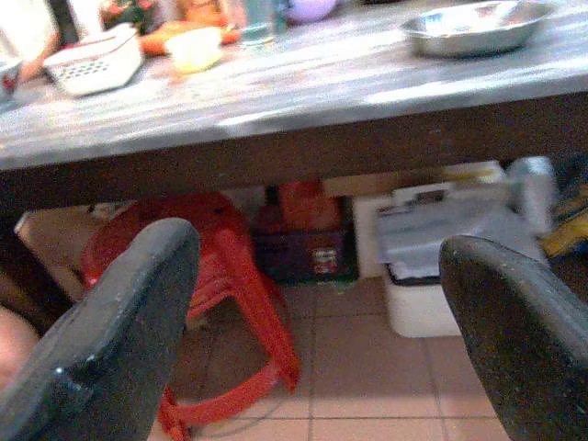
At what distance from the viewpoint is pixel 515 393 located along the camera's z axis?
0.070 metres

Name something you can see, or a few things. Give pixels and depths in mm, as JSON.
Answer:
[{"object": "red stool", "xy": [221, 277], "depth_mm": 690}]

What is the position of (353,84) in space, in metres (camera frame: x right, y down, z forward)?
(0.060, -0.146, 0.398)

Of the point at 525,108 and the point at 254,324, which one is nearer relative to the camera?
the point at 525,108

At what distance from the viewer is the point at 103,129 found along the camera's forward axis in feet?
1.412

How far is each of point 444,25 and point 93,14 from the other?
0.740m

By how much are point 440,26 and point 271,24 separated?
297 millimetres

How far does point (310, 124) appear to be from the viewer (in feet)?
1.204

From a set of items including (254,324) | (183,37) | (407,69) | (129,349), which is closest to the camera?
(129,349)

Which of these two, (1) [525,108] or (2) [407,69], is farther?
(2) [407,69]

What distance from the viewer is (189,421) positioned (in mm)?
847

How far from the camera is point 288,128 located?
1.217 feet

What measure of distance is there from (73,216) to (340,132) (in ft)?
2.236

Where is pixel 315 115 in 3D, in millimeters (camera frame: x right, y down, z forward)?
(18, -103, 360)

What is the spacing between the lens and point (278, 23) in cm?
71.4

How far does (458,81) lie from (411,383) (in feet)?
2.412

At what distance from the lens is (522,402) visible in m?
0.068

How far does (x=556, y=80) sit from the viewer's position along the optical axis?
32.2 cm
